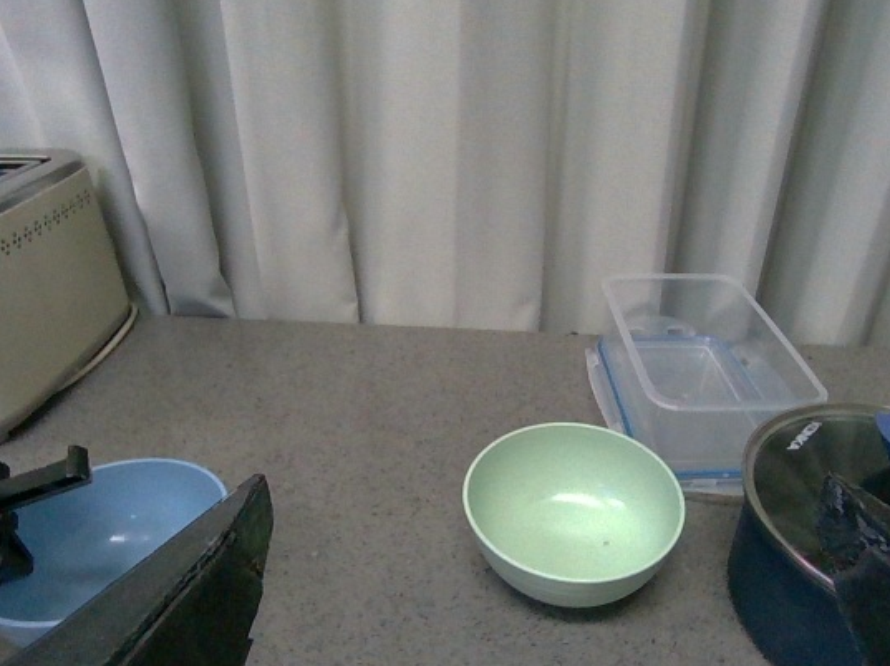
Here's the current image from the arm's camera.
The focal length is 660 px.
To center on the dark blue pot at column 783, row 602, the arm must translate right.
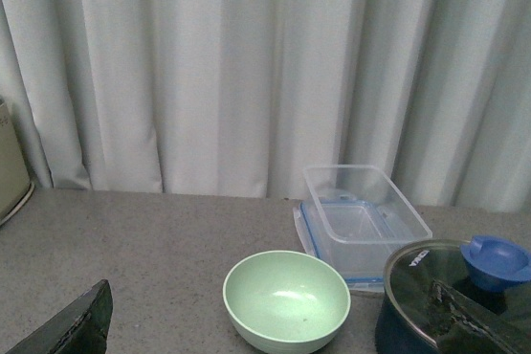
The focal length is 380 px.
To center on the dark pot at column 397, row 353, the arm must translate right.
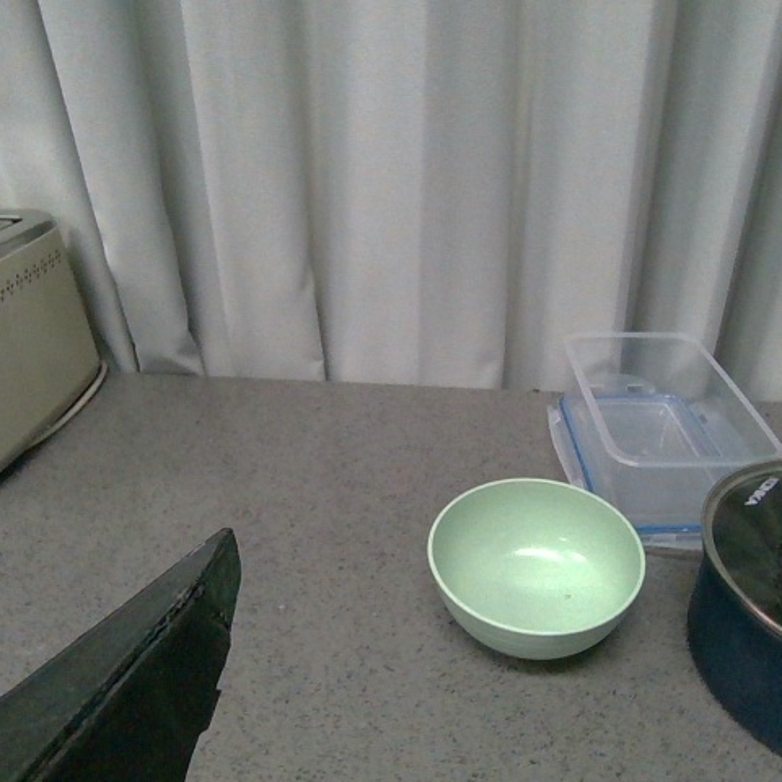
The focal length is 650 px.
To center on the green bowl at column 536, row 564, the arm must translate right.
